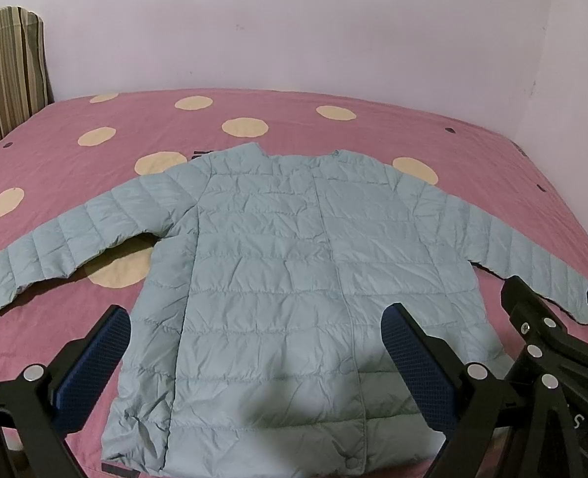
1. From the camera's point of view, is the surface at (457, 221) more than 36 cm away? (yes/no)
Yes
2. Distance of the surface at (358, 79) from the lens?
87.0 cm
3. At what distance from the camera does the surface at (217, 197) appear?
45.8 cm
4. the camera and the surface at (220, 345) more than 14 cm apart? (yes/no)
Yes
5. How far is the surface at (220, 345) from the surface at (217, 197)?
25.1 cm
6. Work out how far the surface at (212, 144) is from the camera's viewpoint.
61.5 cm
